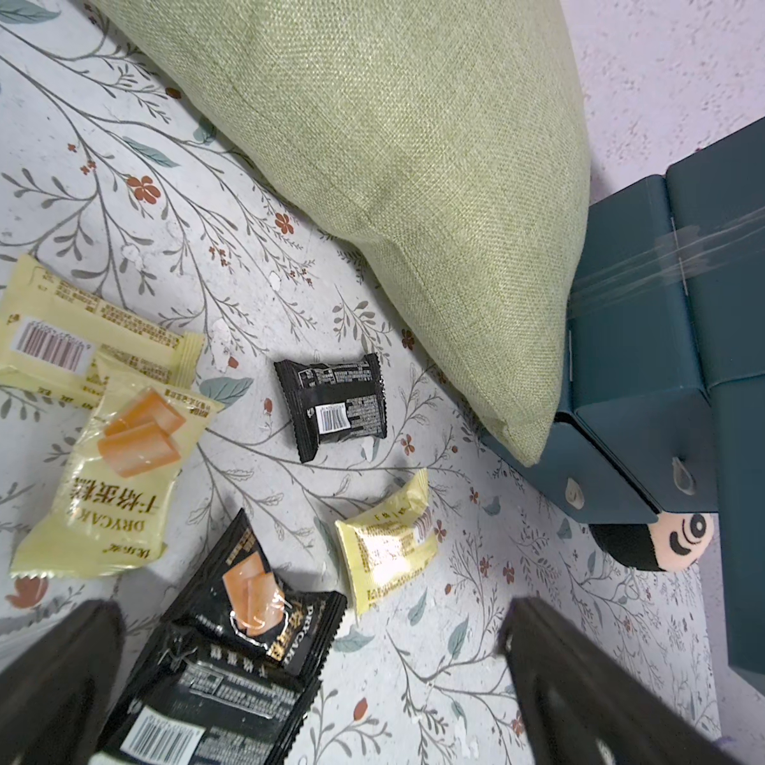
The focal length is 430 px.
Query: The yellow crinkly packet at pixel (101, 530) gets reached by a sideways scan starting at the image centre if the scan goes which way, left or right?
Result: left
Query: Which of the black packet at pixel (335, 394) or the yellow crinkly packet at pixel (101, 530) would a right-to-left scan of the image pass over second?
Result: the yellow crinkly packet
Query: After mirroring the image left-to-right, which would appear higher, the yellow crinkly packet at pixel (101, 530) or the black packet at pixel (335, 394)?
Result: the black packet
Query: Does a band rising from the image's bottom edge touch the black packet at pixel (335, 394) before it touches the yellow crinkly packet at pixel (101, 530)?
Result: no
